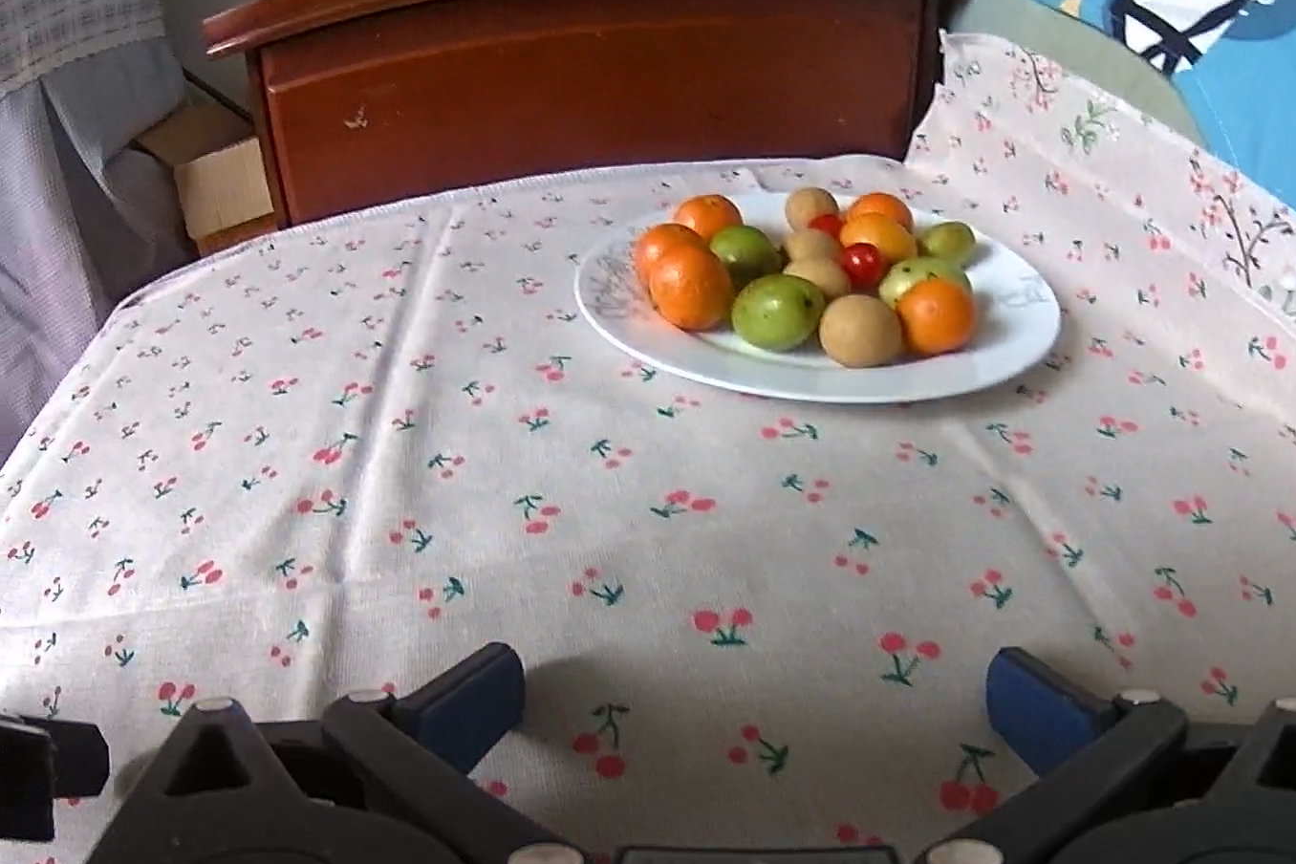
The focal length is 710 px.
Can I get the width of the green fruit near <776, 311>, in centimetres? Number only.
3.0
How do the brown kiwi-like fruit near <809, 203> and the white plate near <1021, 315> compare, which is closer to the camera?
white plate
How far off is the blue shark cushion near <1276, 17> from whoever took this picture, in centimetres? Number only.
17.7
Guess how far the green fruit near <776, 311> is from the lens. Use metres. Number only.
0.239
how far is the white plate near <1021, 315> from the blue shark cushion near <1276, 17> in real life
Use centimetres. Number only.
17.9
